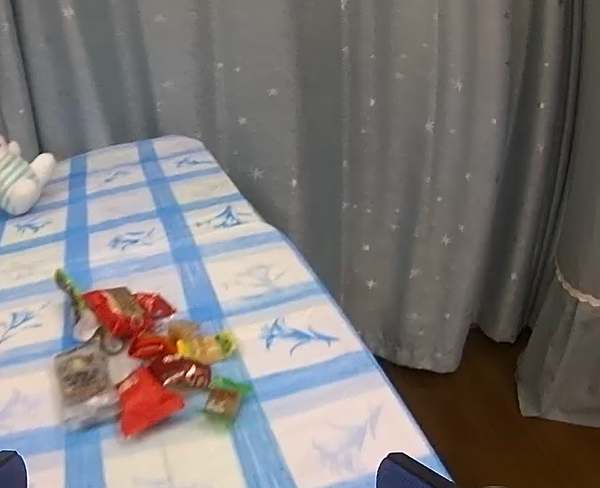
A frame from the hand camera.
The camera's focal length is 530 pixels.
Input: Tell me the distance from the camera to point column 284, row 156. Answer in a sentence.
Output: It's roughly 108.9 cm from the lens.
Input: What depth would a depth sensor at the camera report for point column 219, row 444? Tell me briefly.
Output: Close to 34.5 cm.
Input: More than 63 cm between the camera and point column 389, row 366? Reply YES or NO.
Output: YES
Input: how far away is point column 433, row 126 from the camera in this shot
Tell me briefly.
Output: Depth: 118.7 cm.
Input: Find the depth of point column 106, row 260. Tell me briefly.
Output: Roughly 56.8 cm from the viewpoint.
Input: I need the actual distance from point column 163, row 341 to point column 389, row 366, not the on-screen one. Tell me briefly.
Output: Just about 118.5 cm.
